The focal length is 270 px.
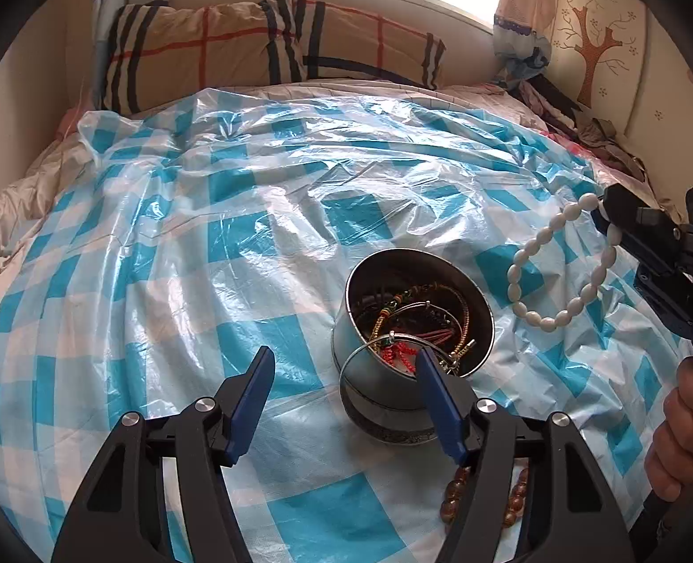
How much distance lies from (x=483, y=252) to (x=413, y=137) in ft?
1.069

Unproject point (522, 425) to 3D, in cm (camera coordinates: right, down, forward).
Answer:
(5.8, 4.7, 6.6)

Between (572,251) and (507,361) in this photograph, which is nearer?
(507,361)

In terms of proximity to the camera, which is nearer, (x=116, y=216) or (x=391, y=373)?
(x=391, y=373)

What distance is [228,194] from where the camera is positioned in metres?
0.270

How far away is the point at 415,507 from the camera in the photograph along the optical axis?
0.359ft

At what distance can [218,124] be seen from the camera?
437mm

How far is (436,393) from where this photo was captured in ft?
0.299

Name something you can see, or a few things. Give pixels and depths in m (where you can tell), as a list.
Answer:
- crinkled plastic sheet (220, 241): 0.209 m
- plaid pillow (257, 50)

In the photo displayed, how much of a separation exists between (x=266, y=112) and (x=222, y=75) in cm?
26.7

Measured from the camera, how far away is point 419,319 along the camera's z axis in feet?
0.590

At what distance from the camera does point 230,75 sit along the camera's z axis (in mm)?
544

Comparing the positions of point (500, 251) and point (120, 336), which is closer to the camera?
point (120, 336)

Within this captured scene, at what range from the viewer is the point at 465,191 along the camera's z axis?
29.7 centimetres

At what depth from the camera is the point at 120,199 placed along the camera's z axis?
9.25 inches

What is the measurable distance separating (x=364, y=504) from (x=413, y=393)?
0.225 ft

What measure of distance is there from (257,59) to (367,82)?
32.6 cm

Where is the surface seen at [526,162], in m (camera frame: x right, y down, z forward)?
(0.413, -0.273, 0.484)
